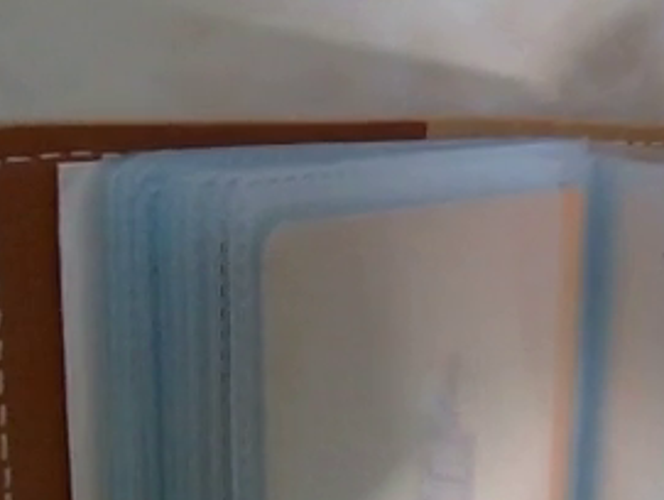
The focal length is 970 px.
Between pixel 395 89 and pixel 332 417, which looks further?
pixel 395 89

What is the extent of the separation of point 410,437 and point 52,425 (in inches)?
1.63

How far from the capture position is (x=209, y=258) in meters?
0.100

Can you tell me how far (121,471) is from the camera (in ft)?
0.374

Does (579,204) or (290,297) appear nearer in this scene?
(290,297)

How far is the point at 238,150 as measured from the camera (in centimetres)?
12.2

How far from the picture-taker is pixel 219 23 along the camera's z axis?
0.398ft

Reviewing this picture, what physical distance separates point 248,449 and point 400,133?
5.1 centimetres

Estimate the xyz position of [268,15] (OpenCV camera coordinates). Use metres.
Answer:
(-0.008, -0.029, 0.123)

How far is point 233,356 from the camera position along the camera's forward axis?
0.099 metres

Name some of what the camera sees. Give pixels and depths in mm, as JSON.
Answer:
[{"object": "pale credit card", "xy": [425, 403], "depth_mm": 113}]

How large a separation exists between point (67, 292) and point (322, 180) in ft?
0.108

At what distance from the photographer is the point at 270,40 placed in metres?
0.124

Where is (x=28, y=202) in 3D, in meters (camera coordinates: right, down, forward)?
(-0.034, -0.005, 0.116)

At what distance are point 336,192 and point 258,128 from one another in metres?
0.025

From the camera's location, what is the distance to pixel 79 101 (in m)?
0.118

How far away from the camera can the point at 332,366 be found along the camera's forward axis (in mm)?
105
